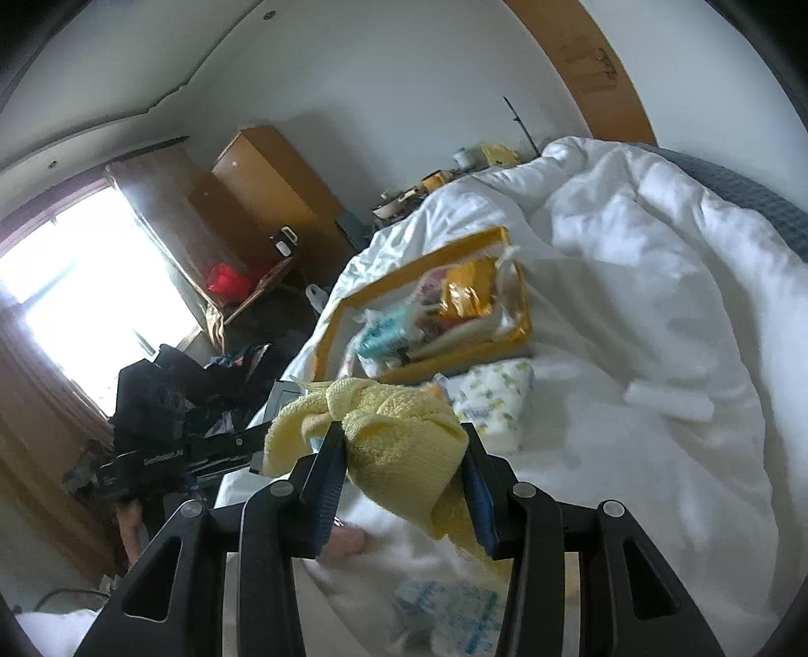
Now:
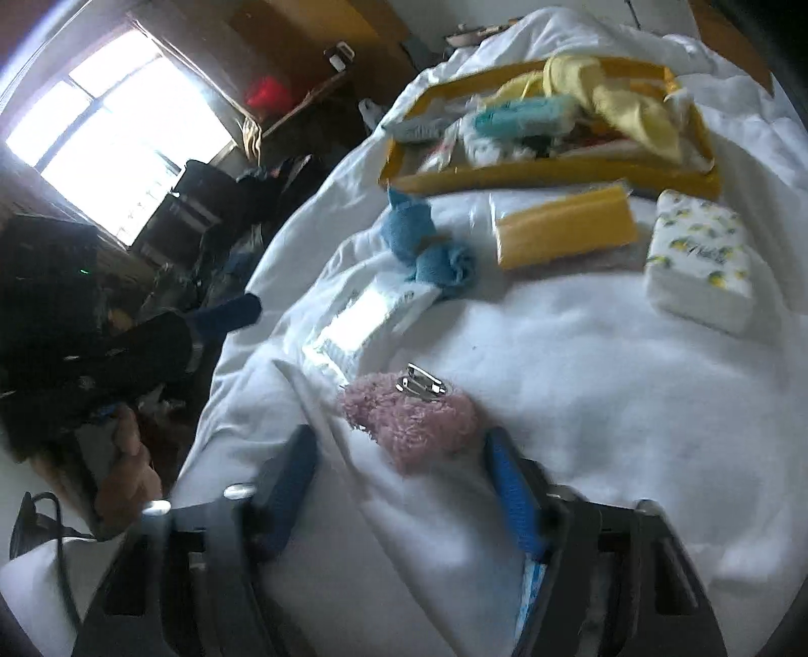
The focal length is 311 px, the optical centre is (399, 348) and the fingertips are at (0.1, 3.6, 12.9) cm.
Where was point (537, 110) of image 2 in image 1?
[391, 332]
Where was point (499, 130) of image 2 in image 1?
[373, 351]
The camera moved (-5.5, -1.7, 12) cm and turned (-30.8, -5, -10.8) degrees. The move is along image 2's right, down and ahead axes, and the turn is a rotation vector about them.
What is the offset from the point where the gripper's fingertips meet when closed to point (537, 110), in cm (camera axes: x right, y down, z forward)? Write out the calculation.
In image 1: (391, 332)
Lens distortion: too large to triangulate
Estimated depth: about 15.1 cm
Right of the camera: about 9.5 cm
Down from the camera: about -16.4 cm
From the fingertips = (right, down, depth) - fingertips = (9.5, -16.4, 15.1) - (0.1, 3.6, 12.9) = (9.4, -20.0, 2.2) cm
Between the fingers? no
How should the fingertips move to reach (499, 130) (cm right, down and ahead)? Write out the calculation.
In image 1: (373, 351)
Lens distortion: too large to triangulate
Estimated depth: about 17.4 cm
Right of the camera: about 7.2 cm
Down from the camera: about -15.7 cm
From the fingertips = (right, down, depth) - fingertips = (7.2, -15.7, 17.4) - (0.1, 3.6, 12.9) = (7.1, -19.3, 4.5) cm
Between the fingers? no
